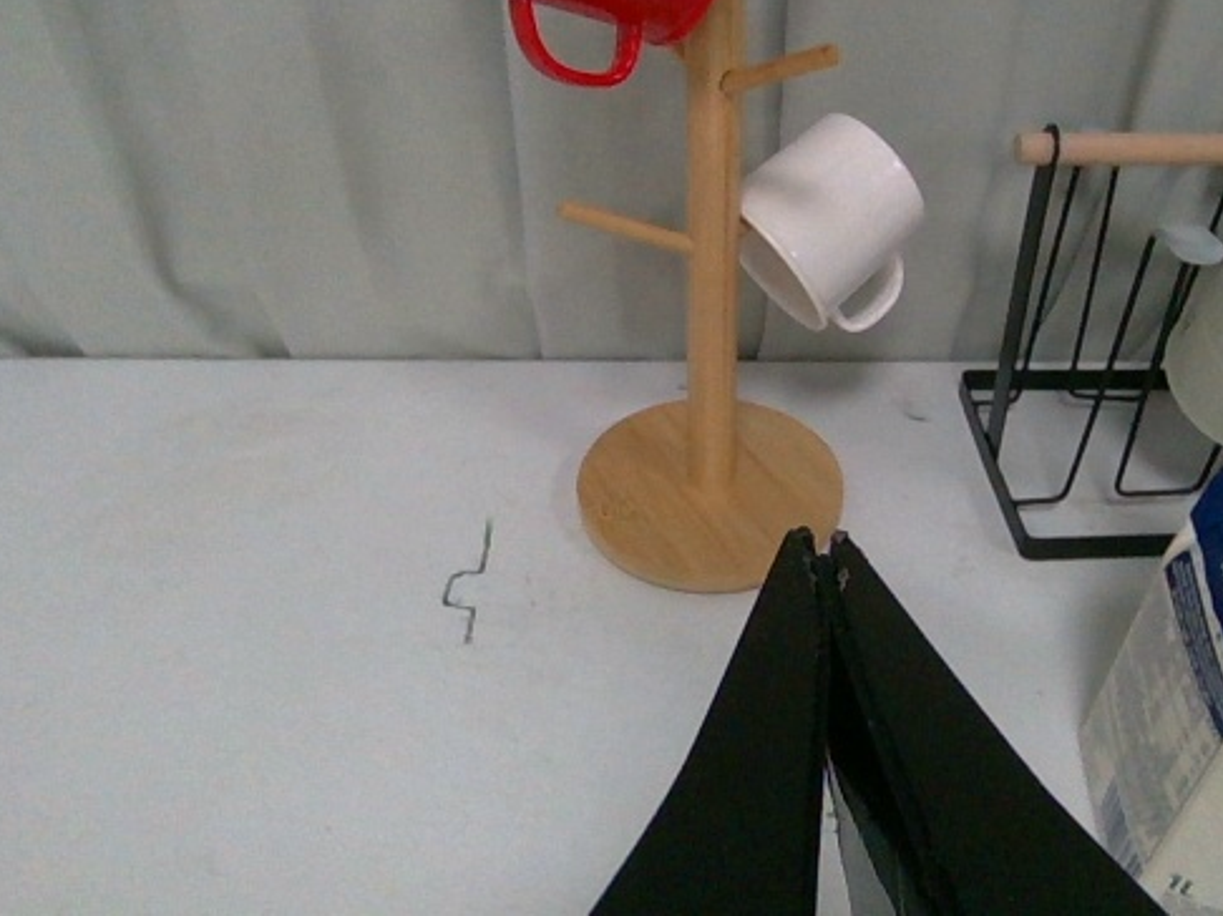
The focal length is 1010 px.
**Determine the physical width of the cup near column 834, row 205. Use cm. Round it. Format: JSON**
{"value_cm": 8}

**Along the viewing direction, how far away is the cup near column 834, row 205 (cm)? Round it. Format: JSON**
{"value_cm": 41}

